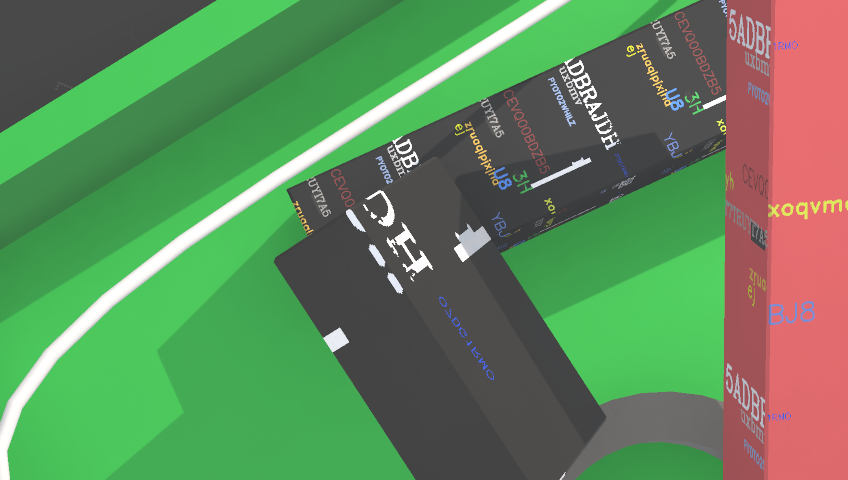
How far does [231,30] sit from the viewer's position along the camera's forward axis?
56.1 centimetres

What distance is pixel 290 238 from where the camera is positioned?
62.6 centimetres

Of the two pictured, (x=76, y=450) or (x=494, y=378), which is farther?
(x=76, y=450)

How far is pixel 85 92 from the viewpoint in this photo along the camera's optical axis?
55.9 cm

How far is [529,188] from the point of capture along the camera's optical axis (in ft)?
1.91

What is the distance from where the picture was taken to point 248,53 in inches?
22.94

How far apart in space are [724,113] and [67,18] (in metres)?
0.21

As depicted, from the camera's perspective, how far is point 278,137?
2.068 feet

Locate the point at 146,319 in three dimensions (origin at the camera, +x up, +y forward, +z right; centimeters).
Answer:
(-2.5, 62.3, -8.7)

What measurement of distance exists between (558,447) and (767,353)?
0.203ft

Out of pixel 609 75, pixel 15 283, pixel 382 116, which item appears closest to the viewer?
pixel 382 116

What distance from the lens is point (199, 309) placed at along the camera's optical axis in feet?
2.04

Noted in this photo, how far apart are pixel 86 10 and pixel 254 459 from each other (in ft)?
0.51

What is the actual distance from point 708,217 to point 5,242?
0.724ft

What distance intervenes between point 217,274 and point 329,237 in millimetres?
121

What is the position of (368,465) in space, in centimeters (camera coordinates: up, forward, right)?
(-7.0, 61.7, -1.7)

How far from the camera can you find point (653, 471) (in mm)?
617

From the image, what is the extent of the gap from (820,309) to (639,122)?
0.09 metres

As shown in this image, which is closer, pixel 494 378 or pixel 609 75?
pixel 494 378

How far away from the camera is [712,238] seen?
626 millimetres

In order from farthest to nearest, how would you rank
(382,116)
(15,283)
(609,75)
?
1. (15,283)
2. (609,75)
3. (382,116)

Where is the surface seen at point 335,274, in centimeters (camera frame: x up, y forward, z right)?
(-0.9, 51.3, -2.3)
